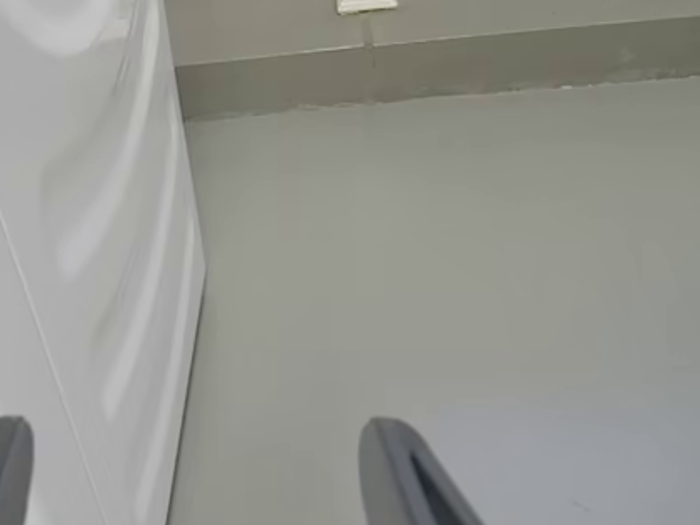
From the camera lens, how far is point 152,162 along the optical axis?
57.3cm

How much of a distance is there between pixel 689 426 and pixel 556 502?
0.390 feet

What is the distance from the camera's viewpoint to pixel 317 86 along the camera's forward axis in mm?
1065

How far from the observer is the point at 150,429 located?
51.3 centimetres

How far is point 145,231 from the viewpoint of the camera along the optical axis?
0.537 m

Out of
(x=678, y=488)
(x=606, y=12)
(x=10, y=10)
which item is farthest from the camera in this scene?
(x=606, y=12)

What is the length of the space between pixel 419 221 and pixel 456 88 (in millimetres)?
268

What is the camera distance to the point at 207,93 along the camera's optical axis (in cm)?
106.4

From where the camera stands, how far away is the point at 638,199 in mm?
872

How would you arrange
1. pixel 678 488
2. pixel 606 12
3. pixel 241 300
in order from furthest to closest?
pixel 606 12 → pixel 241 300 → pixel 678 488

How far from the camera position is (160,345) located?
561mm

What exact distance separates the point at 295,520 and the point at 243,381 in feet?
0.495

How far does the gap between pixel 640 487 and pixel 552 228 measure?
0.312 meters

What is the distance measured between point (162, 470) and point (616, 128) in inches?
25.79

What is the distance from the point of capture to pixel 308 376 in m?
0.684

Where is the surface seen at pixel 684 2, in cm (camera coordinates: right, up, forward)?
(36.4, 28.6, 107.3)

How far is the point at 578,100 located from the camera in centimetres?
104.8

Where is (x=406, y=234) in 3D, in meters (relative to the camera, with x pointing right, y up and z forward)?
(0.050, 0.025, 0.848)

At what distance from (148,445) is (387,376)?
23.3 centimetres

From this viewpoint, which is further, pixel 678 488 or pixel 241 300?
pixel 241 300

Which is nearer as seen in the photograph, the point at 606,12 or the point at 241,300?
the point at 241,300

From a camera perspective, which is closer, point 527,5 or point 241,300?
point 241,300

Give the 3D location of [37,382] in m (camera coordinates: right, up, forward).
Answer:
(-0.125, -0.047, 0.315)
